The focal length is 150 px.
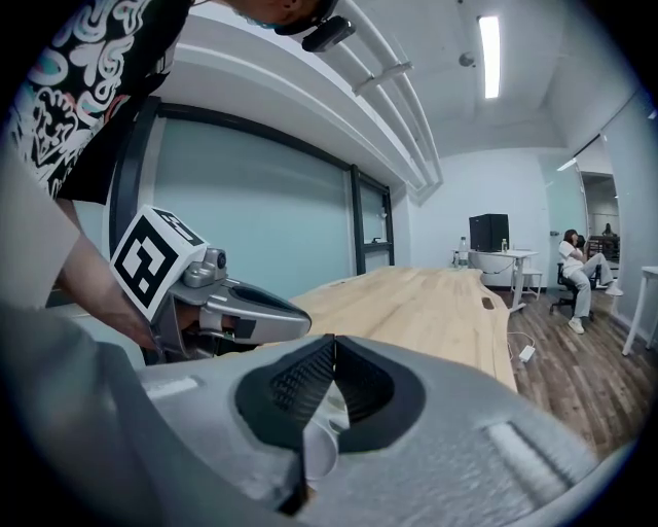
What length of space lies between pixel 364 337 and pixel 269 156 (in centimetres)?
119.9

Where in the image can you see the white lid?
(316, 444)

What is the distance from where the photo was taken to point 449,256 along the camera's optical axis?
2.55 m

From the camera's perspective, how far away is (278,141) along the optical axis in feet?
3.10

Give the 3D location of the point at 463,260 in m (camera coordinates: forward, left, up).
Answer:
(0.867, -0.875, -0.004)

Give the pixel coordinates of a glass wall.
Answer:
[258,207]

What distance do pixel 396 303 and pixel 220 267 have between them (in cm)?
53.1

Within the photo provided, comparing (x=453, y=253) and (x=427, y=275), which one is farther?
(x=453, y=253)

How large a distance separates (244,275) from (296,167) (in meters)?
0.89

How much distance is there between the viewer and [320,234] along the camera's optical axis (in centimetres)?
130.9

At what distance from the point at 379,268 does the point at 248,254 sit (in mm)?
992

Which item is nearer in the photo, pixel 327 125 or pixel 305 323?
pixel 305 323

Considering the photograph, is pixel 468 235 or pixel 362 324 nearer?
pixel 362 324

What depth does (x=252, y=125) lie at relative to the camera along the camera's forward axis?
2.442ft

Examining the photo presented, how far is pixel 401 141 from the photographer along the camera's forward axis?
1329 millimetres

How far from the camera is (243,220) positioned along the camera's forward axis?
848 mm

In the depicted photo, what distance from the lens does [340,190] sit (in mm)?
1496

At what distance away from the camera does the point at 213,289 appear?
0.12 m

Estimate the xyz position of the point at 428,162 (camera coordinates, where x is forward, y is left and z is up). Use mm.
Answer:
(2467, -1864, 1918)
